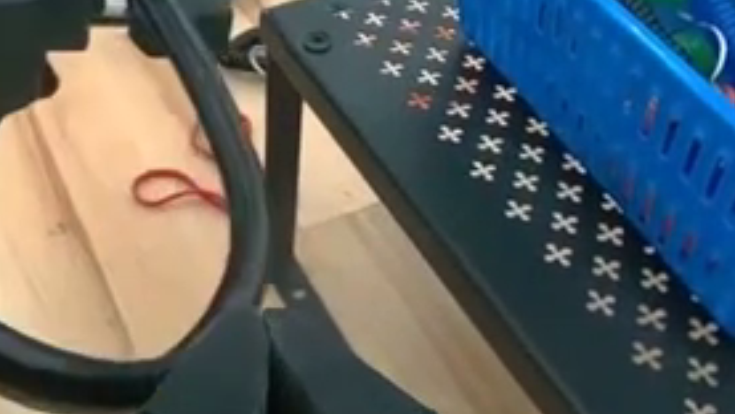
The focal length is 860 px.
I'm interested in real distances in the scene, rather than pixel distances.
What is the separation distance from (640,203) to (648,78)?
0.129ft

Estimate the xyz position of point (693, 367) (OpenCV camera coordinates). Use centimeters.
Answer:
(7.0, 3.6, 20.9)

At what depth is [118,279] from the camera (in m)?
0.37

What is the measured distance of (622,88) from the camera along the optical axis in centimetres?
20.8

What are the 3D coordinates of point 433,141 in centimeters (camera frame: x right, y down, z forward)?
(1.7, -1.8, 25.0)

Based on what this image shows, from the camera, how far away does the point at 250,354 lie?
89mm

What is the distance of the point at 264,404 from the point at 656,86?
0.461 feet

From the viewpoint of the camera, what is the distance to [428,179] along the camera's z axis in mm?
241

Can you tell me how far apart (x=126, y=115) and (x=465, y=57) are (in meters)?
0.23

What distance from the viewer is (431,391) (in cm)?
35.3

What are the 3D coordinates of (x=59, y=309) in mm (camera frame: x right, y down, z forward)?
(-134, 45, 358)

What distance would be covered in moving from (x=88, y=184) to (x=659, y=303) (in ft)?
0.92

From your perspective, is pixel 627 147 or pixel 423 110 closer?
pixel 627 147

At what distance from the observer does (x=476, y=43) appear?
27.2 cm

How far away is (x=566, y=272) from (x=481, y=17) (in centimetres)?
8.1

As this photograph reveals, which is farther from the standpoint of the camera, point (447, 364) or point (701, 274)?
point (447, 364)

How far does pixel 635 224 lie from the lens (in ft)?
0.76

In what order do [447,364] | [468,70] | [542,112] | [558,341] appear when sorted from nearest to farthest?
[558,341] < [542,112] < [468,70] < [447,364]

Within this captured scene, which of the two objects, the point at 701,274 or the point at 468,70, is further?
the point at 468,70

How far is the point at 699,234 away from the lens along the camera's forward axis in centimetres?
20.6

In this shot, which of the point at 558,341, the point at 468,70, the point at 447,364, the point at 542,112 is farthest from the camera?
the point at 447,364

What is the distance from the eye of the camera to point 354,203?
0.41m

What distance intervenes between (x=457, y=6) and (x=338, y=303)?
15.1 centimetres
